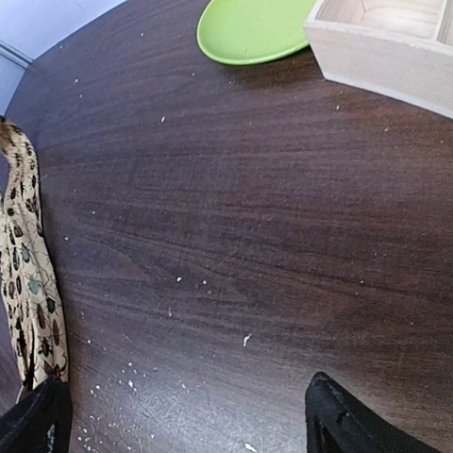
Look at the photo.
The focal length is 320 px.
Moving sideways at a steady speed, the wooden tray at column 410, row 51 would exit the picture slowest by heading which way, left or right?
left
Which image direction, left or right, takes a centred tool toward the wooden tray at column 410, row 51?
right
